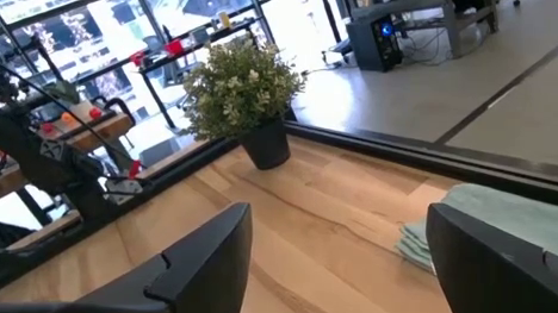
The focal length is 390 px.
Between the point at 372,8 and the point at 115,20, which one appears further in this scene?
the point at 115,20

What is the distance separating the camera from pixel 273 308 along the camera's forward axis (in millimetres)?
382

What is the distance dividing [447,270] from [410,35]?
3.57 m

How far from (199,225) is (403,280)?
1.073 ft

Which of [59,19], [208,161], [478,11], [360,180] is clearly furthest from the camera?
[59,19]

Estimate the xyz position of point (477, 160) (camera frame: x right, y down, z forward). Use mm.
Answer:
(235, 4, 439)

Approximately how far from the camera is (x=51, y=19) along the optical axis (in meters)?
3.58

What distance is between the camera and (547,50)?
2.32m

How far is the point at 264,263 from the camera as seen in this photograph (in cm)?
44.7

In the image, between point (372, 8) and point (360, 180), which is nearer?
point (360, 180)

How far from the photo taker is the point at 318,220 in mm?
476

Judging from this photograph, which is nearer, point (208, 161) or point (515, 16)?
point (208, 161)

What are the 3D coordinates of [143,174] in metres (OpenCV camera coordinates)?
(-0.271, 0.036, 0.810)

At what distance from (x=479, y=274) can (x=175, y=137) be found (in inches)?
123.21

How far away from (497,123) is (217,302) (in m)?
2.11

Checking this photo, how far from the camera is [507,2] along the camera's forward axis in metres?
3.43

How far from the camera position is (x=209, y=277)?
71mm

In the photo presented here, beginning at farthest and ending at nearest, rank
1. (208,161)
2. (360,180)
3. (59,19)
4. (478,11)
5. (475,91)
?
(59,19)
(478,11)
(475,91)
(208,161)
(360,180)

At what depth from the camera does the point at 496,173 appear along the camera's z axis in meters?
0.40

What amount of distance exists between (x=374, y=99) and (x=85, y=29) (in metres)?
2.71

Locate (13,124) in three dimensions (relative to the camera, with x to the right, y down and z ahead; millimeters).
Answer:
(-389, -48, 604)

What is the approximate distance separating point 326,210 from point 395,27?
2905mm

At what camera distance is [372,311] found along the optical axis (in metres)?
0.33
